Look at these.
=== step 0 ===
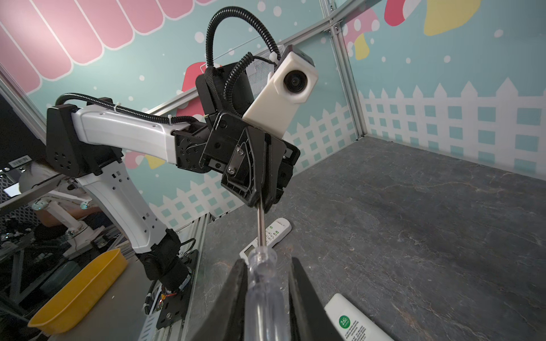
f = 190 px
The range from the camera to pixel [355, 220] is 43.6 centimeters.
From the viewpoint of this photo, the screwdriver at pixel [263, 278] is 8.2 centimeters away.
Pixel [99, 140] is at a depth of 31.3 centimeters.
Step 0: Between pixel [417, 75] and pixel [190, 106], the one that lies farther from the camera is pixel [190, 106].
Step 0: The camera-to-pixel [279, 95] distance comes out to 18.2 centimeters.
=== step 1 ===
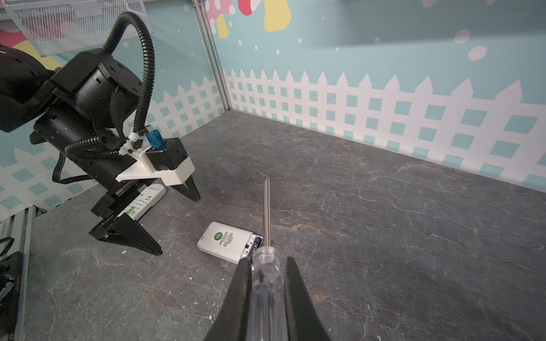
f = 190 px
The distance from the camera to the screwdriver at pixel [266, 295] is 7.3 centimeters.
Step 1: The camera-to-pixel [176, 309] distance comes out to 28.9 centimeters.
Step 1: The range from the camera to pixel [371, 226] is 33.5 centimeters.
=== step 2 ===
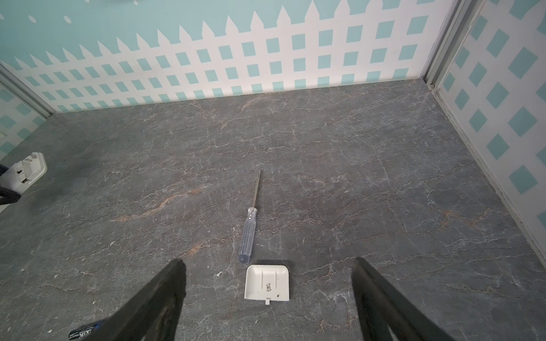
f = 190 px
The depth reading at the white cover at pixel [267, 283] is 24.0 centimeters.
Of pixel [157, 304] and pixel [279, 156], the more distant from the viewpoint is pixel [279, 156].
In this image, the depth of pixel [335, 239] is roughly 26.3 centimeters.
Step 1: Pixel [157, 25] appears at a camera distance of 66.4 centimeters.
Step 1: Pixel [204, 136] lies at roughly 71.5 centimeters from the camera.
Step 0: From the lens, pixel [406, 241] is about 34.6 centimeters away.
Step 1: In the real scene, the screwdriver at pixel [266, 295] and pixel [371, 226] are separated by 32.4 centimeters, point to point.
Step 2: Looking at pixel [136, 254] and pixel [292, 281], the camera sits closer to pixel [292, 281].
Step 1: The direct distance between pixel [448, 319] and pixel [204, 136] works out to 71.8 centimeters.
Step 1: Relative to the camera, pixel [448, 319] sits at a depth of 23.0 centimeters.
